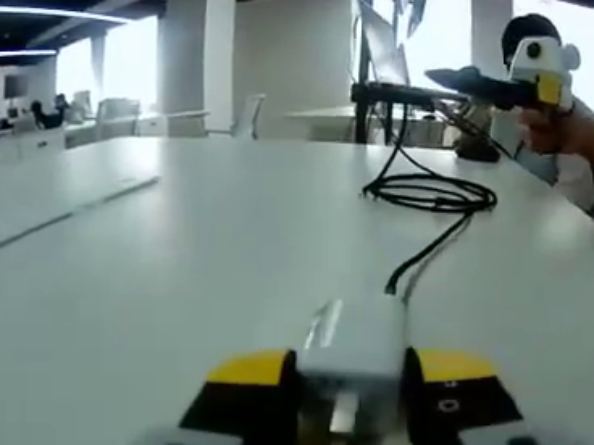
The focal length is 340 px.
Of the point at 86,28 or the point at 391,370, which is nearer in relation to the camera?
the point at 391,370

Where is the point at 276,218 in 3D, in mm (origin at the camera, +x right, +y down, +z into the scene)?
(-19, -4, 319)

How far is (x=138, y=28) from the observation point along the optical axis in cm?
505.1

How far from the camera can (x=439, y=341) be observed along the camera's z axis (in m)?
0.15

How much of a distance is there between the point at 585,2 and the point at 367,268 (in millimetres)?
5937

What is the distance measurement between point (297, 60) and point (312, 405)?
5.31m

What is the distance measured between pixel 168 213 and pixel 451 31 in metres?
5.10

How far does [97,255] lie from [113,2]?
20.066 feet

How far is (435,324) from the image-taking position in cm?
16.1

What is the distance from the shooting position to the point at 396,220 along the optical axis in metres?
0.31

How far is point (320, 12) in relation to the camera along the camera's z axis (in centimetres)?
440.7

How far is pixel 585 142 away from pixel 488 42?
499.9 cm

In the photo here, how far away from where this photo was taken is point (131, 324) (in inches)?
6.56

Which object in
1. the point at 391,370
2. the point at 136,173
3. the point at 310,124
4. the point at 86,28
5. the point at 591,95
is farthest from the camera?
the point at 86,28

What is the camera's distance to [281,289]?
20.6cm

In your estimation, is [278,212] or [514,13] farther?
[514,13]

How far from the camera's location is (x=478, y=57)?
4022 mm

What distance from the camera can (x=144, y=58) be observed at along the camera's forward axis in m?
5.16

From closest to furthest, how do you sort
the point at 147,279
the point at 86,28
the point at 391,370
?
the point at 391,370 < the point at 147,279 < the point at 86,28

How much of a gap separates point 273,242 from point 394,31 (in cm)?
106.0

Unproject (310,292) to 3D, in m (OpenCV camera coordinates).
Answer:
(0.008, 0.042, 0.201)

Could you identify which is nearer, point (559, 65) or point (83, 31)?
point (559, 65)

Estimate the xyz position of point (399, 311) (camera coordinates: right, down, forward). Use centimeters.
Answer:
(3.7, 3.4, 11.9)
